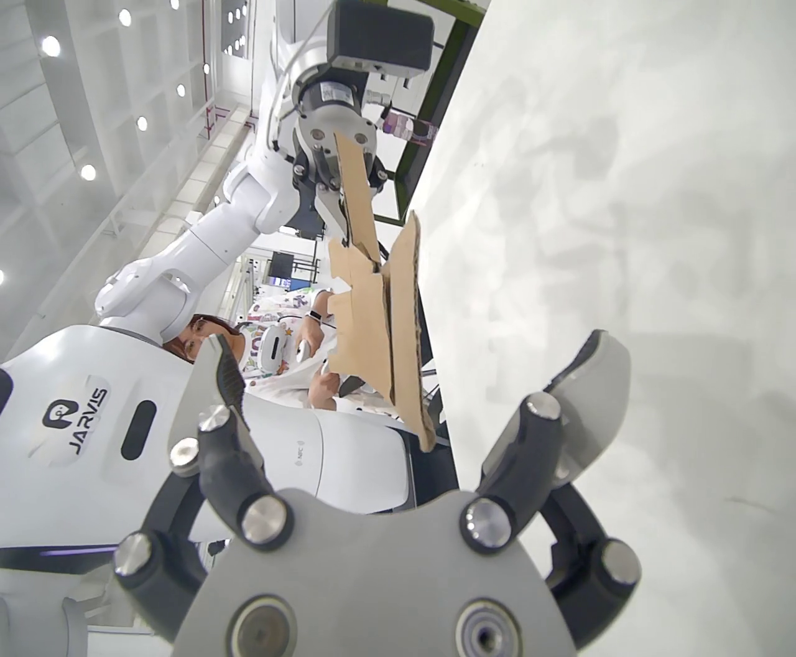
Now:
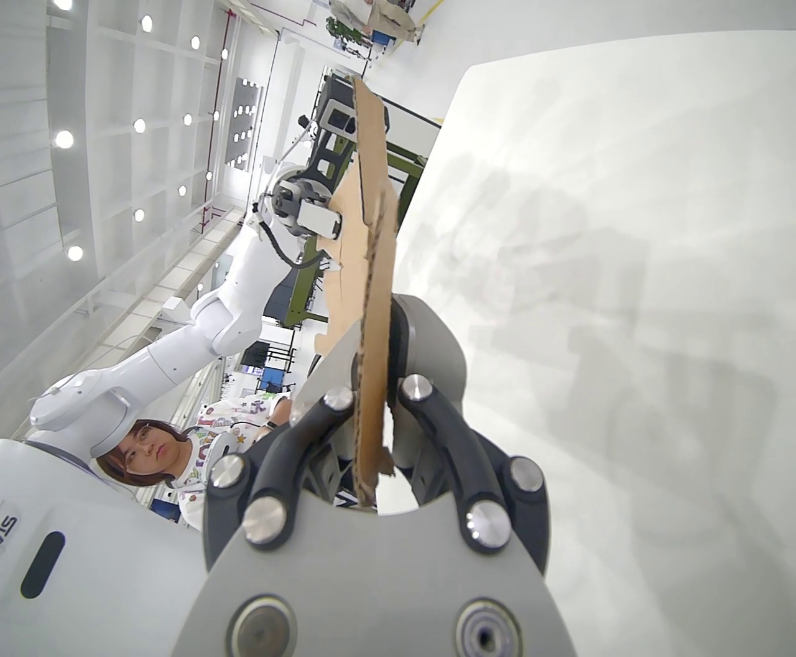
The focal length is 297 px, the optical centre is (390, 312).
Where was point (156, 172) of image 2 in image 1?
[150, 71]
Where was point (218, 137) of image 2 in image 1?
[210, 19]
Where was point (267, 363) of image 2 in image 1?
[293, 275]
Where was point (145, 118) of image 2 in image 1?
[129, 8]
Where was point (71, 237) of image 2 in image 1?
[81, 155]
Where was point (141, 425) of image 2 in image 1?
[196, 318]
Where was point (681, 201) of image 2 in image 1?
out of view
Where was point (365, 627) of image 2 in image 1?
on the gripper
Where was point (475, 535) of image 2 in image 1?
on the gripper
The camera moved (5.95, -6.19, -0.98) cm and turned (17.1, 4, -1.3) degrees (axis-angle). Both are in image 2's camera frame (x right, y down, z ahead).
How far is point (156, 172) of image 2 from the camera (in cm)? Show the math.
In image 1: (150, 71)
Lens distortion: too large to triangulate
Estimated depth ~ 497.9 cm
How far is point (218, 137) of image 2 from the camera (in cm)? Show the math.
In image 1: (210, 19)
Lens distortion: too large to triangulate
Estimated depth ~ 596.0 cm
